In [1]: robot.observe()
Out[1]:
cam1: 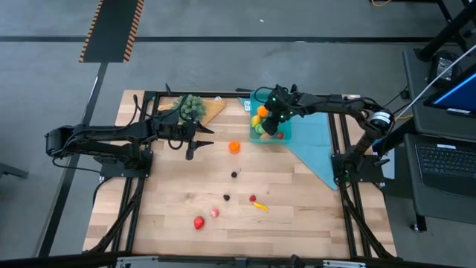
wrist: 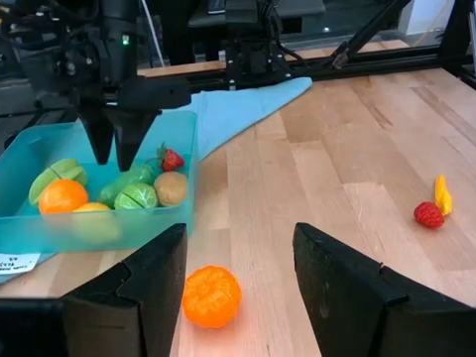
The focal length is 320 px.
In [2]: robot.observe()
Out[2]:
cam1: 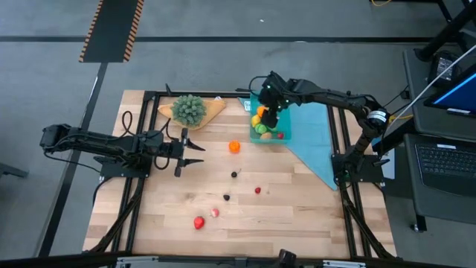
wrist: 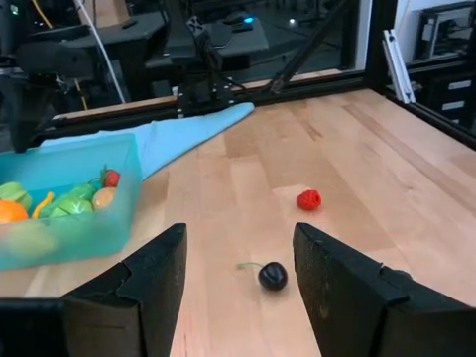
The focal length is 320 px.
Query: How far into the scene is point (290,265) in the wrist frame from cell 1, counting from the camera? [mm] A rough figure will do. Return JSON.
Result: {"result_mm": 316}
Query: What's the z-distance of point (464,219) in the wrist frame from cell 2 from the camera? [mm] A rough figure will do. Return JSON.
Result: {"result_mm": 343}
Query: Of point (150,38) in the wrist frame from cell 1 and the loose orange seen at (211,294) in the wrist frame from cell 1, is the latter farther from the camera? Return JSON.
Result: {"result": false}
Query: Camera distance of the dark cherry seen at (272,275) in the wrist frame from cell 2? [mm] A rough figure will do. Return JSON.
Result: {"result_mm": 280}
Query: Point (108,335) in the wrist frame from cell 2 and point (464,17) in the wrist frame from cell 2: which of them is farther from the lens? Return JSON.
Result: {"result": "point (464,17) in the wrist frame from cell 2"}
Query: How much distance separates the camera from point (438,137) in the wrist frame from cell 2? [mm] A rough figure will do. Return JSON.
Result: {"result_mm": 489}
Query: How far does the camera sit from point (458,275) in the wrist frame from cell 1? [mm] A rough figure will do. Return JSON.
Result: {"result_mm": 297}
